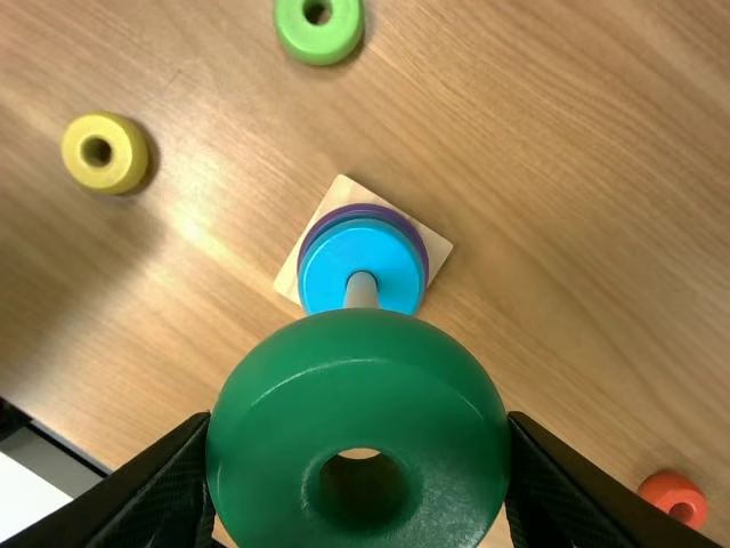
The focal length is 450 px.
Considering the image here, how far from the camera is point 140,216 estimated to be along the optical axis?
0.29 metres

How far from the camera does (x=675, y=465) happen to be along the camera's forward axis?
323 millimetres

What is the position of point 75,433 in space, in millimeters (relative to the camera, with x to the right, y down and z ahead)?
(-204, 114, 317)

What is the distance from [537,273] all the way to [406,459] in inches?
9.67

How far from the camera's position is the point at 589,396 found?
31.4 centimetres

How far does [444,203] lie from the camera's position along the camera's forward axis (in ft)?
0.95

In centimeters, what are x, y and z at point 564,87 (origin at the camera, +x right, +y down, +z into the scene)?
(13.0, -11.9, 27.7)

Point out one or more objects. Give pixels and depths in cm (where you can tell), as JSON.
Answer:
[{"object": "purple ring", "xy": [420, 243]}, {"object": "light blue ring", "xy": [331, 262]}, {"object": "peg", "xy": [361, 292], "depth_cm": 18.7}, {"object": "dark green ring", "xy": [358, 365]}]

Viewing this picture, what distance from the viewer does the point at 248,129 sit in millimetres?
281

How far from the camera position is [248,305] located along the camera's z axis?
0.30 metres

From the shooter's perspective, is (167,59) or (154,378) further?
(154,378)

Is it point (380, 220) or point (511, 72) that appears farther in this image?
point (511, 72)

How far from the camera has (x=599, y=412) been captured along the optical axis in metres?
0.32

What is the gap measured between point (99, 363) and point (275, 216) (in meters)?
0.16

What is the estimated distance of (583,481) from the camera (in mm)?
63

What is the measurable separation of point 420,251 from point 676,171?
0.19 metres

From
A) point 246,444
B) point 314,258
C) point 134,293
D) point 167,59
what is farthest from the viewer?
point 134,293

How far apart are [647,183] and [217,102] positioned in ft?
0.93
